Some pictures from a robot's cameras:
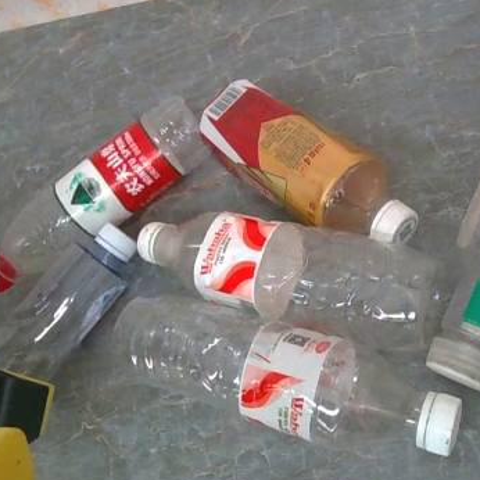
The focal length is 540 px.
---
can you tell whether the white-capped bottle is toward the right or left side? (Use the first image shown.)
Right
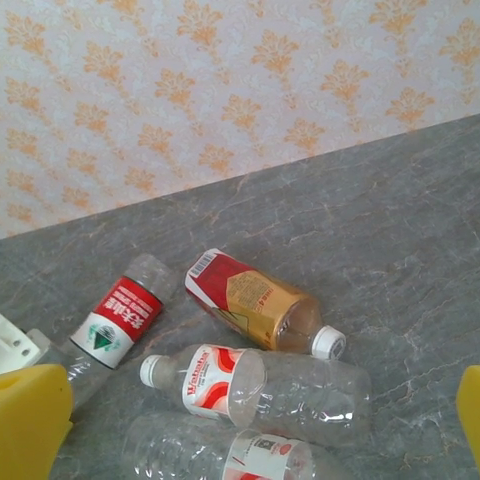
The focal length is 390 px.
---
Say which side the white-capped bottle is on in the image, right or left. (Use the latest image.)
Left
